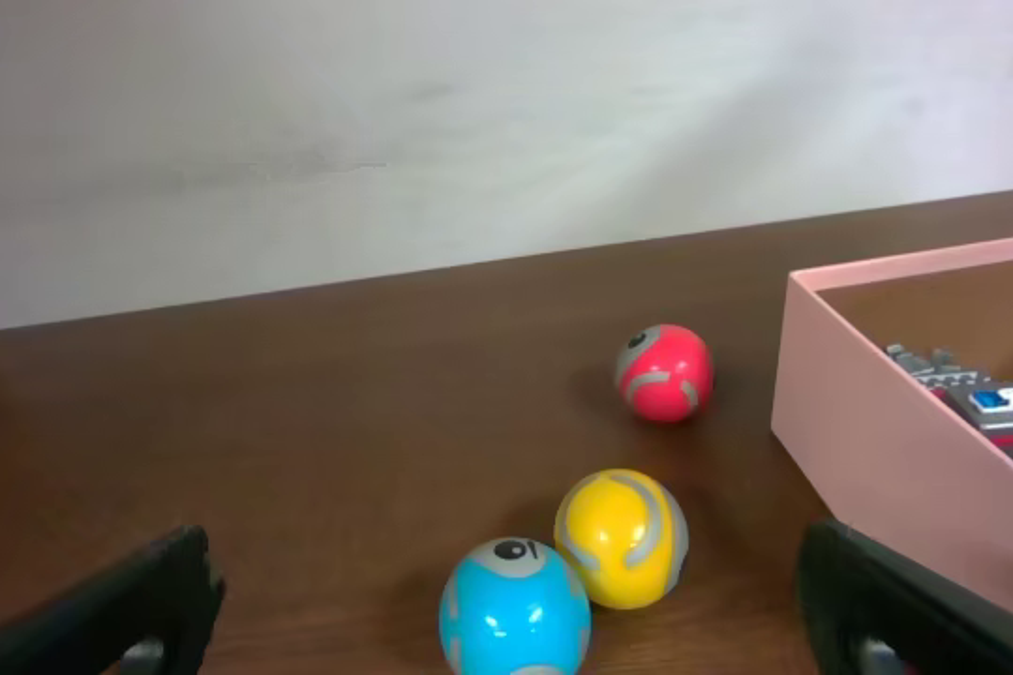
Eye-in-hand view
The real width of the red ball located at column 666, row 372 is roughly 54 mm.
